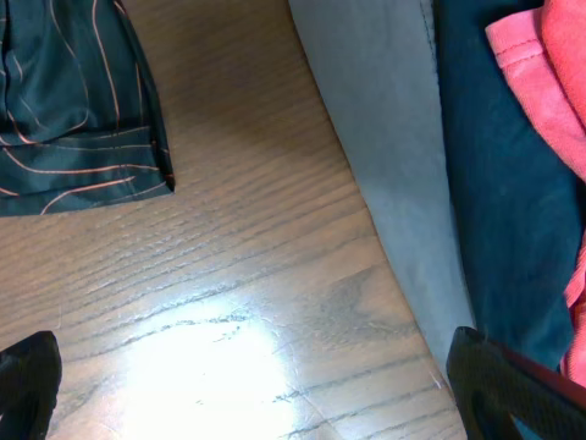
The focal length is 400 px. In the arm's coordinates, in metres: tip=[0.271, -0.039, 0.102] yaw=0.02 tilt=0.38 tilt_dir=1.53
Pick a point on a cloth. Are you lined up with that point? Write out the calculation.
Cloth: pixel (14, 130)
Spot straight below the gripper: (245, 273)
Error right in the image ≈ -0.119 m
Error up in the image ≈ 0.074 m
Image right, in the arm's axes = (cos(yaw), sin(yaw)) = (cos(0.02), sin(0.02)) = (1.000, 0.020)
Image up, in the arm's axes = (-sin(yaw), cos(yaw)) = (-0.020, 1.000)
Move = error right × image right + error up × image up = -0.119 × (1.000, 0.020) + 0.074 × (-0.020, 1.000) = (-0.120, 0.072) m
Target = tip + move = (0.271, -0.039) + (-0.120, 0.072) = (0.151, 0.033) m
Distance to move = √((-0.120)² + 0.072²) = 0.140 m
Lined up (within 0.02 m)? 0.140 ≥ 0.02, so no
